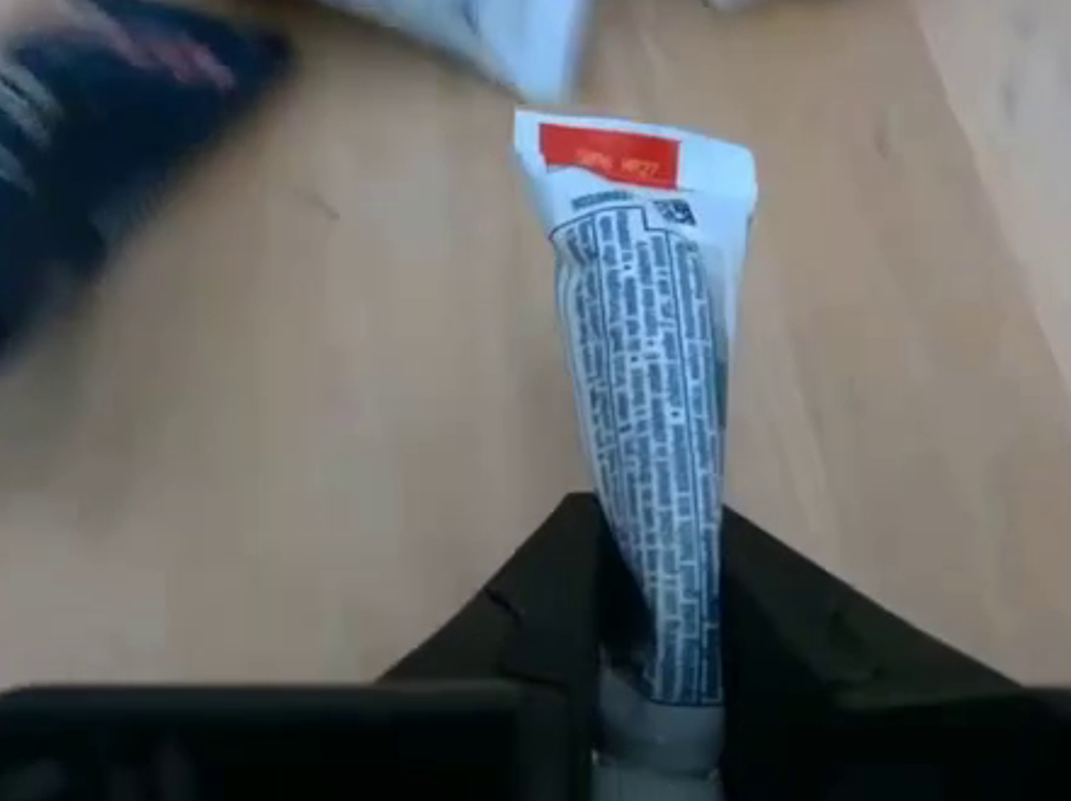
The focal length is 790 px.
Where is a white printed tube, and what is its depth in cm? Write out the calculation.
Location: (642, 188)
Endpoints: (636, 125), (636, 765)
Apparent span = 765 − 125 = 640 px
Real span ≈ 7.9 cm
Depth = focal length × real span ÷ apparent span = 790 × 7.9 ÷ 640 = 9.8 cm
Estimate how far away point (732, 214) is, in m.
0.100
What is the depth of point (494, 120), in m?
0.156
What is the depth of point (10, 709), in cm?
3.4
